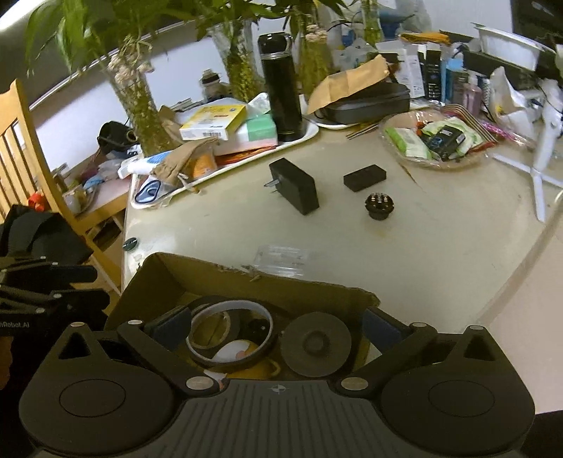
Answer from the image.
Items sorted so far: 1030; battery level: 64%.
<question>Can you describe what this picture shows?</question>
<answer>A black gripper is held over an open box of round items on a cluttered pale table, with plants in glass vases, a flask and a bowl of packets further back.</answer>
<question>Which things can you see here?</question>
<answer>There are plants in glass vases, a flask, an open box with round items in it, small black objects, a bowl of packets, a wooden chair and a black gripper.</answer>
<question>How far away does the flat black rectangular block seen at (365, 177) sit from the point where this was shot?</question>
<answer>15.5 inches.</answer>
<question>Checking: how far is the point seen at (379, 206) from my camera right now?</question>
<answer>13.2 inches.</answer>
<question>I want to know how far point (449, 301) is from the camera.</question>
<answer>9.6 inches.</answer>
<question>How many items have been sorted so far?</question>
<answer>So far, 1030 items have been sorted.</answer>
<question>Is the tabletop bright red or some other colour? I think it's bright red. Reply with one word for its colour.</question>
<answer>Beige</answer>
